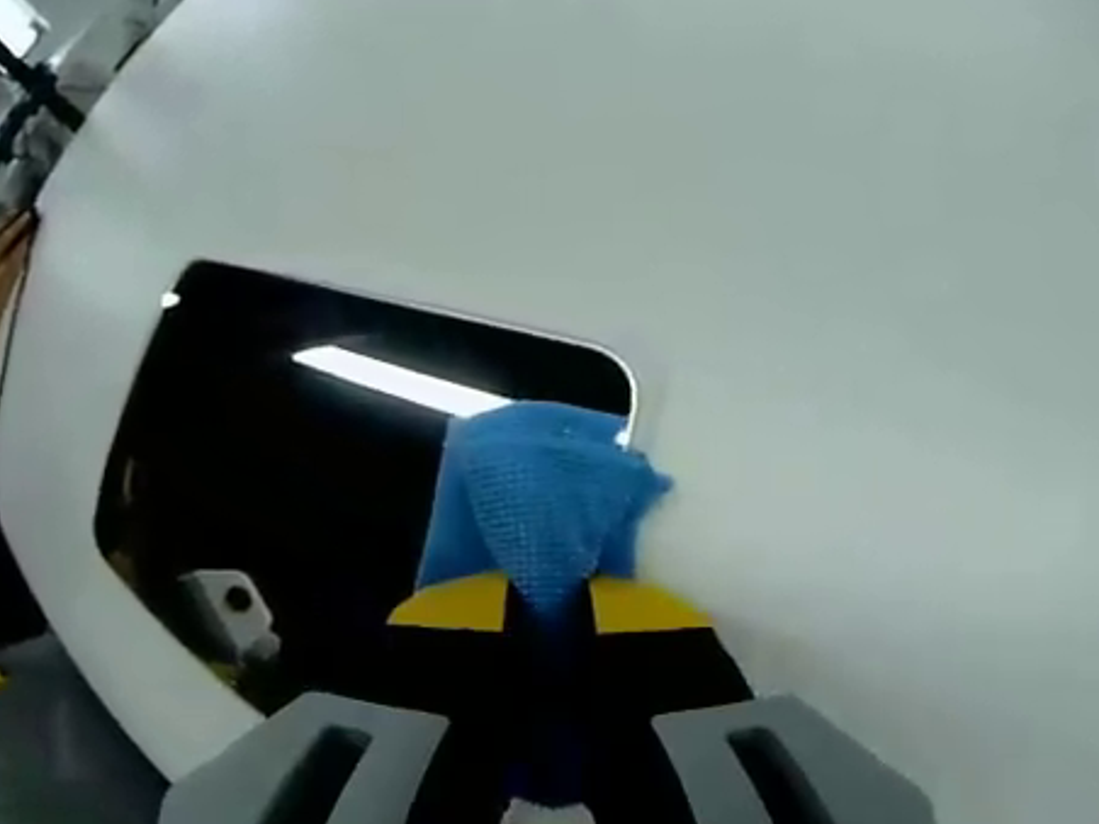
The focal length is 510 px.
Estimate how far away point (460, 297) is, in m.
0.172
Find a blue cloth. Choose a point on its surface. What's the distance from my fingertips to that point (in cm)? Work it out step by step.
Where the fingertips would meet: pixel (566, 557), depth ≈ 12.8 cm
Blue cloth: pixel (545, 499), depth ≈ 10.5 cm
Forward = object depth - fingertip depth = 10.5 - 12.8 = -2.3 cm
Right of the fingertips ≈ -0.7 cm
Down from the fingertips ≈ -2.3 cm
Distance = √(forward² + right² + down²) = √((-2.3)² + (-0.7)² + (-2.3)²) = 3.3 cm
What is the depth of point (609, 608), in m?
0.088
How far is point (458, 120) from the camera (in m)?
0.205
